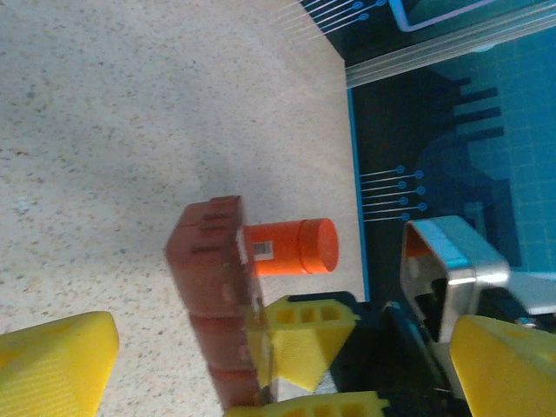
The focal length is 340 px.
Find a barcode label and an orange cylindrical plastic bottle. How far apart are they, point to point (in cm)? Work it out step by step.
Barcode label: at (263, 248), depth: about 32.1 cm
Orange cylindrical plastic bottle: at (301, 247), depth: about 30.1 cm
Offset in the image plane: about 3.5 cm
Depth offset = 32.1 - 30.1 = 2.0 cm
Total distance = sqrt(offset in the image plane^2 + depth offset^2) = sqrt(3.5^2 + 2.0^2) = 4.0 cm
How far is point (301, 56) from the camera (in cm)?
59.0
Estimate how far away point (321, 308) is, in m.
0.182
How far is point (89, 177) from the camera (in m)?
0.237
